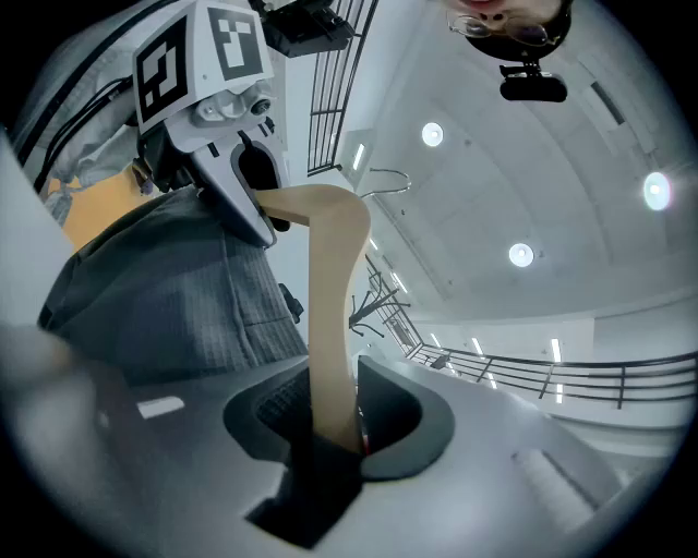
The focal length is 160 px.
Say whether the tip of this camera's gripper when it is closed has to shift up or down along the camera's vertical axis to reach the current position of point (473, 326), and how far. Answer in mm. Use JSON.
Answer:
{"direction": "down", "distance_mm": 1597}

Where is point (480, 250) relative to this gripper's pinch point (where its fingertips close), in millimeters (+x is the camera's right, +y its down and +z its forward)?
(3715, -789, 3740)

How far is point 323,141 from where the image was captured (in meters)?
3.007

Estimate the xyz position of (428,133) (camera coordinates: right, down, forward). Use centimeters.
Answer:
(164.7, -292.6, 253.9)

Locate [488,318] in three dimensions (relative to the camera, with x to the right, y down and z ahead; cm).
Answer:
(413.7, 124.8, 391.5)

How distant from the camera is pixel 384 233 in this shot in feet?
22.417

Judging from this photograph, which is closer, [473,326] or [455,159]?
[455,159]

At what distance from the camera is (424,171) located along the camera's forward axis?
403.9 cm

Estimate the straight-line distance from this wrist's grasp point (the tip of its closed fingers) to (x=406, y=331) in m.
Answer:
5.409

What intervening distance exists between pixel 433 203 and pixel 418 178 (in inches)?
35.10

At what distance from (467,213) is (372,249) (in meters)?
4.337

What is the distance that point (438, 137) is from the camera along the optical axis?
8.112ft

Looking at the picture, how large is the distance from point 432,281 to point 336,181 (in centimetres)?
492.1

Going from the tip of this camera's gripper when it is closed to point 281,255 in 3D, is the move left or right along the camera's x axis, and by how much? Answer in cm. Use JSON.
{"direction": "left", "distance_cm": 124.5}

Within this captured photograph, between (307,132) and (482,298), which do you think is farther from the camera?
(482,298)

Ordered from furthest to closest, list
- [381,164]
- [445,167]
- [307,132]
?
[381,164], [445,167], [307,132]

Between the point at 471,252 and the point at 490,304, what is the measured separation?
1.669 metres

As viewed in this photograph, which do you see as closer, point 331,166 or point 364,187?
point 331,166

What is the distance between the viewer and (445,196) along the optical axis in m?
4.013

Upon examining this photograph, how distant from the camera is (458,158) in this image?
10.111 feet

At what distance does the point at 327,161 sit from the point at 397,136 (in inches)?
86.68

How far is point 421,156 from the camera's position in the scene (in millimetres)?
3795

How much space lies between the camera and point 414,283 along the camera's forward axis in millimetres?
6853

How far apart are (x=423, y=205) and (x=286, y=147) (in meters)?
4.192

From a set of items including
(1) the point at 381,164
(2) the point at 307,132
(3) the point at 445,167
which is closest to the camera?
(2) the point at 307,132

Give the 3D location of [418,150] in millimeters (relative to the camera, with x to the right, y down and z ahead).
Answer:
(1976, -3510, 3743)

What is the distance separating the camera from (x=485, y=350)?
14.413ft
